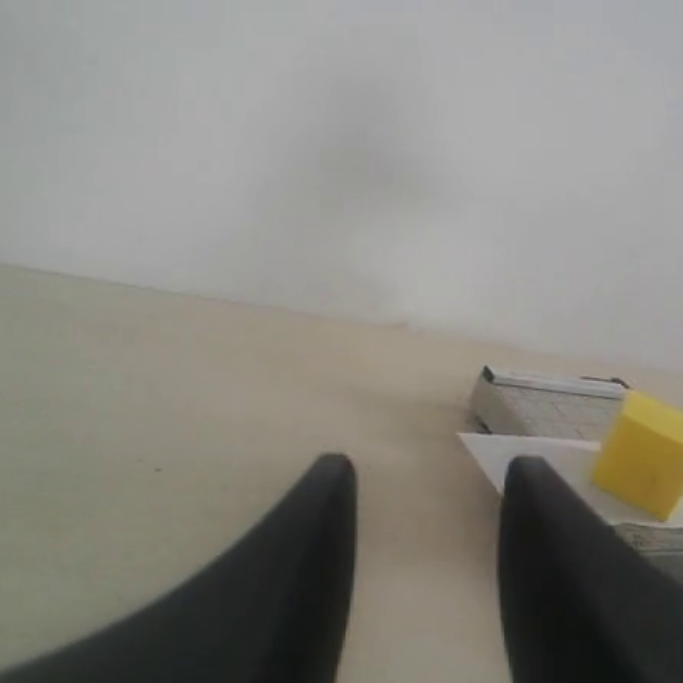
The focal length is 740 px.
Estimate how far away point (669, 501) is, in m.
0.533
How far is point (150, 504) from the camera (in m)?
0.429
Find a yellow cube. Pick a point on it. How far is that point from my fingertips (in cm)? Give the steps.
Where the fingertips would meet: pixel (430, 510), depth ≈ 12.1 cm
Yellow cube: pixel (652, 450), depth ≈ 52.6 cm
Forward = object depth - fingertip depth = 52.6 - 12.1 = 40.5 cm
Right of the fingertips ≈ 15.7 cm
Down from the fingertips ≈ 5.2 cm
Distance = √(forward² + right² + down²) = √(40.5² + 15.7² + 5.2²) = 43.7 cm
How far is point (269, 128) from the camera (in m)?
0.625
